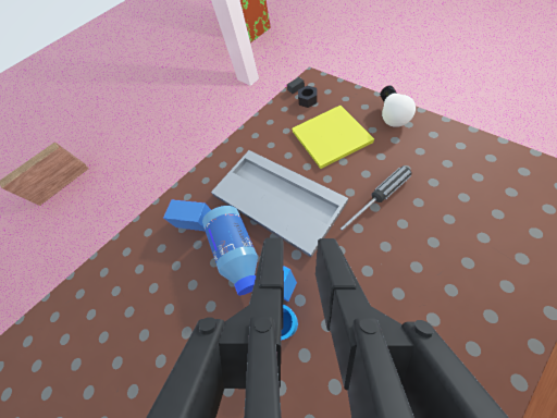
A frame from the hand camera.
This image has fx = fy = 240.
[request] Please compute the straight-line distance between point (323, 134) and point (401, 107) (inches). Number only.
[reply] 5.3
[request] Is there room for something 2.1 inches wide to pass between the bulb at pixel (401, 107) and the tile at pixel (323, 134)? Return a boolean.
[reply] False
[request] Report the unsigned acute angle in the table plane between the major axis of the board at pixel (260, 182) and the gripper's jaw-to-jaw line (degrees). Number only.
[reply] 35
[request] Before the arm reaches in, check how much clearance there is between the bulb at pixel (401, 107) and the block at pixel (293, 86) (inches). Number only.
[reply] 6.4
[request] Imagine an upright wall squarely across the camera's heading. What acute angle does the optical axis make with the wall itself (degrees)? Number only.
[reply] 29
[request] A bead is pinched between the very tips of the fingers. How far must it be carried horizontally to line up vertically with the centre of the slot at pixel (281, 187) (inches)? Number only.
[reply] 7.4
